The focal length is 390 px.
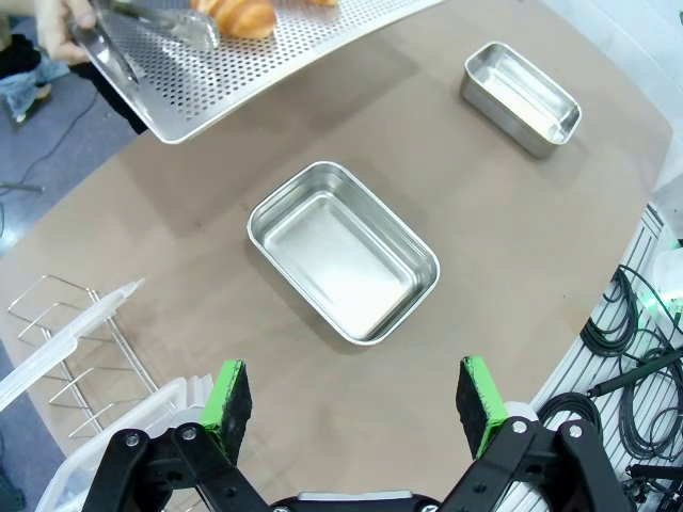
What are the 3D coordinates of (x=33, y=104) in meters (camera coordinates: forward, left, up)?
(1.466, 1.655, 0.822)

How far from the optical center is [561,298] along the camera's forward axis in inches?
17.60

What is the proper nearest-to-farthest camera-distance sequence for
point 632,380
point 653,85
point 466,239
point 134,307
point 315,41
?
point 315,41
point 134,307
point 466,239
point 632,380
point 653,85

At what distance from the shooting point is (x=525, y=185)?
0.49 m

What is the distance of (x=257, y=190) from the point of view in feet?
1.48

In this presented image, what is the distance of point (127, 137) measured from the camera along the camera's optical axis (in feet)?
4.73

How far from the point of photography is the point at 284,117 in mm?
487

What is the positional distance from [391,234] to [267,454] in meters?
0.27

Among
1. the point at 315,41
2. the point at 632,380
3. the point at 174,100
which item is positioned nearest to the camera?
the point at 174,100

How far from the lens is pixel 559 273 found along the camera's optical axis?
45.8 cm

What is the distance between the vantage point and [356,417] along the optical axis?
0.38m

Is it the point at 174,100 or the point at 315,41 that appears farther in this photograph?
the point at 315,41

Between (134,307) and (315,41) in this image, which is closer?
(315,41)

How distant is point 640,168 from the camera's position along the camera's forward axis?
0.54m

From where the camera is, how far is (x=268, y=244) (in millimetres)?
430

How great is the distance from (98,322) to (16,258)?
292 mm

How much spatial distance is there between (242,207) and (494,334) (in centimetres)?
33.2

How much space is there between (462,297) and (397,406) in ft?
0.48

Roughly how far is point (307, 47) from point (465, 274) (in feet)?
1.00

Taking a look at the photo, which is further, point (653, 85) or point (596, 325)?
point (653, 85)

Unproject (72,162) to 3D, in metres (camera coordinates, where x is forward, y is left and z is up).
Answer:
(1.380, 1.199, 0.420)

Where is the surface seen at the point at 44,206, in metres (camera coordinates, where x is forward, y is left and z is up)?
(1.312, 1.296, 0.222)

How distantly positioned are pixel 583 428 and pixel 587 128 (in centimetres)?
64.4
